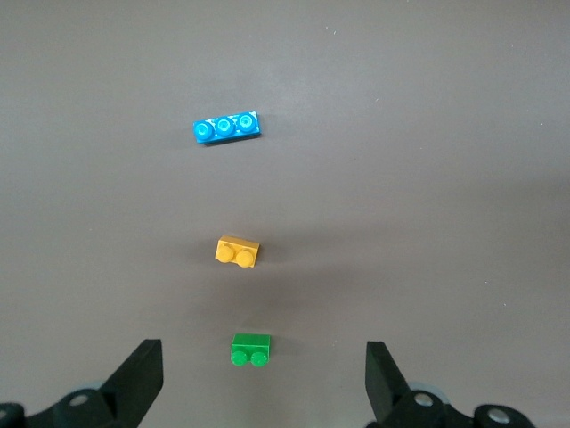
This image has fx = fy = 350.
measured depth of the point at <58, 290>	58 cm
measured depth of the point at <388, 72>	53 cm
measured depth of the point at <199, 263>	58 cm
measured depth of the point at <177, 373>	61 cm
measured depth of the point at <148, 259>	58 cm
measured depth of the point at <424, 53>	52 cm
